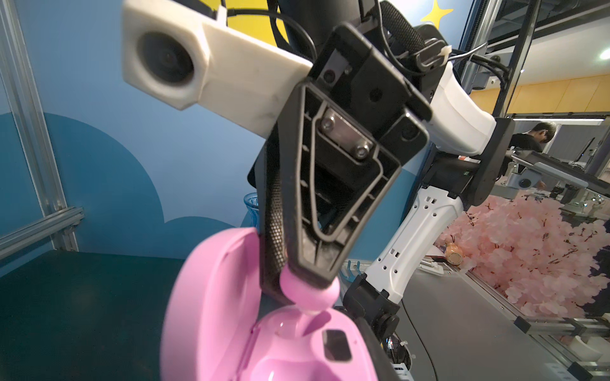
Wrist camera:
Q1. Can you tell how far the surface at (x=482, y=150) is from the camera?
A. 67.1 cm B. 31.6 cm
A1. B

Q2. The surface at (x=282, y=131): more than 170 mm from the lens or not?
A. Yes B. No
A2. B

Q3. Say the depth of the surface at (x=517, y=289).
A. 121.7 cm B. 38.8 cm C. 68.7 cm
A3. C

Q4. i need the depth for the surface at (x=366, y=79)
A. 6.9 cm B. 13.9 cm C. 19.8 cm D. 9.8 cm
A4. D

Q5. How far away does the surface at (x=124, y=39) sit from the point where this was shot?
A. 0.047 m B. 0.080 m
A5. B

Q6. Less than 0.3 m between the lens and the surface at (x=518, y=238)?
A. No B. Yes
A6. A

